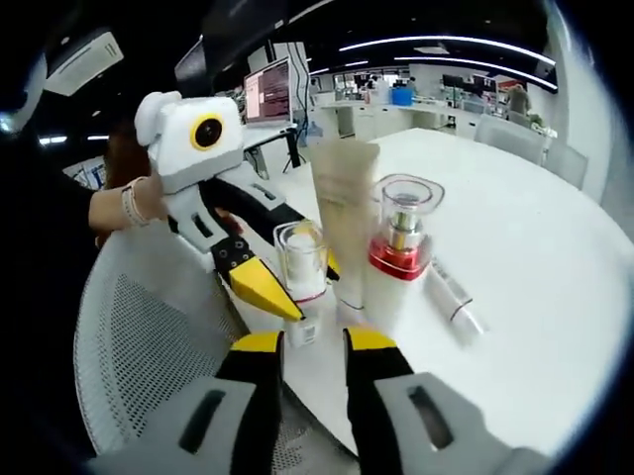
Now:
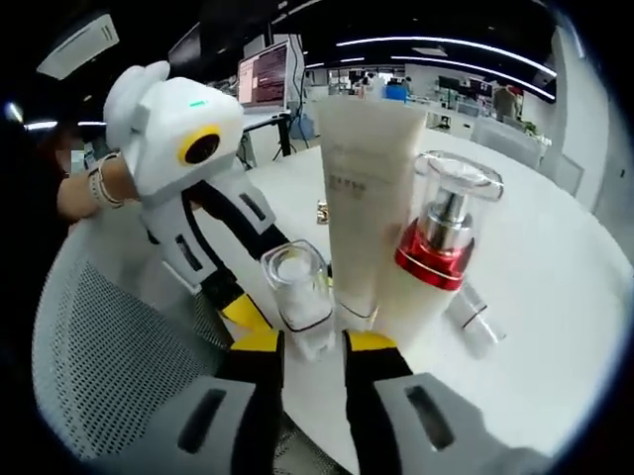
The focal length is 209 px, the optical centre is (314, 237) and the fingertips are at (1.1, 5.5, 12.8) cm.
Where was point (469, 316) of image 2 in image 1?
[454, 308]
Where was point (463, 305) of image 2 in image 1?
[448, 298]
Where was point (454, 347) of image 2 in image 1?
[442, 339]
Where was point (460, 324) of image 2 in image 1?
[448, 316]
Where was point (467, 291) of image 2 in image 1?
[451, 285]
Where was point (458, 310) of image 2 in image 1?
[444, 303]
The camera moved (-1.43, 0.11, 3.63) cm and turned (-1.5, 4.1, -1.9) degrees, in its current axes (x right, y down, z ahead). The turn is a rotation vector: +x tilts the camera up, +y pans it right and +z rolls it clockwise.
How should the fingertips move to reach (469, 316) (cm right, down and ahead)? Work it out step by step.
In image 1: (454, 308)
Lens distortion: too large to triangulate
Depth ≈ 14.9 cm
Right of the camera ≈ 14.8 cm
Down from the camera ≈ 7.6 cm
From the fingertips = (right, down, depth) - fingertips = (14.8, 7.6, 14.9) - (1.1, 5.5, 12.8) = (13.7, 2.1, 2.1) cm
Between the fingers? no
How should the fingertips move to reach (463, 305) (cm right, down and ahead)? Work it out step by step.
In image 1: (448, 298)
Lens distortion: too large to triangulate
Depth ≈ 15.8 cm
Right of the camera ≈ 14.5 cm
Down from the camera ≈ 6.7 cm
From the fingertips = (right, down, depth) - fingertips = (14.5, 6.7, 15.8) - (1.1, 5.5, 12.8) = (13.4, 1.2, 3.0) cm
Between the fingers? no
